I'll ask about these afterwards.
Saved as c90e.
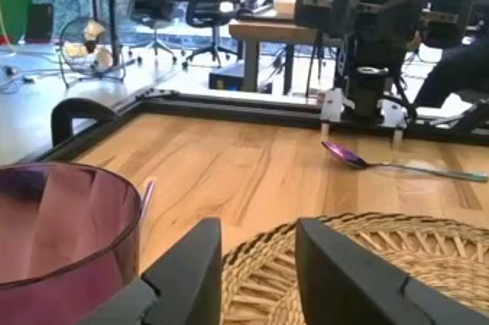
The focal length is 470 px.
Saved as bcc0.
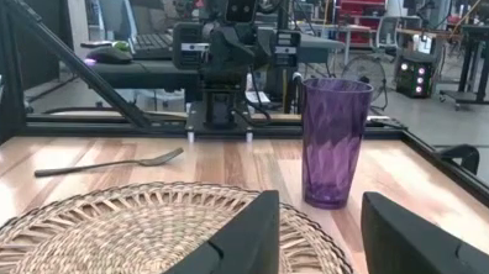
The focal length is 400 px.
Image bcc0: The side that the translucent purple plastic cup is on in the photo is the right.
